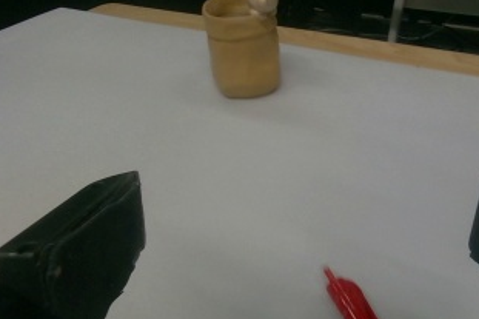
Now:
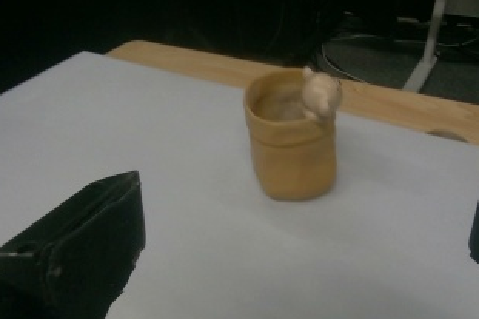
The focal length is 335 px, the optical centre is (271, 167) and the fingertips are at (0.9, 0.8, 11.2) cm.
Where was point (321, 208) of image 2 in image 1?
[268, 103]
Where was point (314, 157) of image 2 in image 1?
[260, 54]
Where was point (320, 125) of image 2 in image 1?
[261, 22]
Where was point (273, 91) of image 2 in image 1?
[229, 11]
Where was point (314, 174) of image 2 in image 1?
[261, 72]
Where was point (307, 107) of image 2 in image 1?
[251, 6]
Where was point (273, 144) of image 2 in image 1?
[225, 38]
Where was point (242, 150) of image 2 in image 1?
[205, 69]
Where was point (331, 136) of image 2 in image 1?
[274, 39]
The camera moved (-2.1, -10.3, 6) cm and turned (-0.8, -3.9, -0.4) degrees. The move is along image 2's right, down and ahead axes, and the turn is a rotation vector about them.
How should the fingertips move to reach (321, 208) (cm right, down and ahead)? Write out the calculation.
In image 1: (268, 103)
Lens distortion: small
Corrected for the turn = (268, 103) rotated by (0.8, 3.9, 0.4) degrees = (291, 98)
Disparity in y = 98 − 208 = -110 px
Pixels from centre = 98 − 167 = -69 px
Depth = (focal length × move down − pixels from centre × move ahead) ÷ disparity = (335 × (-10.3) − (-69) × 6) ÷ (-110) = (-3450.5 − (-414)) ÷ (-110) = -3036.5 ÷ (-110) = 27.6 cm
Right of the camera = (x − centre x) × depth ÷ focal length = (321 − 271) × 27.6 ÷ 335 = 4.1 cm
Down from the camera = (y − centre y) × depth ÷ focal length = (208 − 167) × 27.6 ÷ 335 = 3.4 cm
Offset = (right, down, depth) − fingertips = (4.1, 3.4, 27.6) − (0.9, 0.8, 11.2) = (3.2, 2.6, 16.4) cm
Between the fingers? no
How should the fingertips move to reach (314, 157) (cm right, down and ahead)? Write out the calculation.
In image 1: (260, 54)
Lens distortion: small
Corrected for the turn = (260, 54) rotated by (0.8, 3.9, 0.4) degrees = (284, 49)
Disparity in y = 49 − 157 = -108 px
Pixels from centre = 49 − 167 = -118 px
Depth = (focal length × move down − pixels from centre × move ahead) ÷ disparity = (335 × (-10.3) − (-118) × 6) ÷ (-108) = (-3450.5 − (-708)) ÷ (-108) = -2742.5 ÷ (-108) = 25.4 cm
Right of the camera = (x − centre x) × depth ÷ focal length = (314 − 271) × 25.4 ÷ 335 = 3.3 cm
Down from the camera = (y − centre y) × depth ÷ focal length = (157 − 167) × 25.4 ÷ 335 = -0.8 cm
Offset = (right, down, depth) − fingertips = (3.3, -0.8, 25.4) − (0.9, 0.8, 11.2) = (2.4, -1.6, 14.2) cm
Between the fingers? no
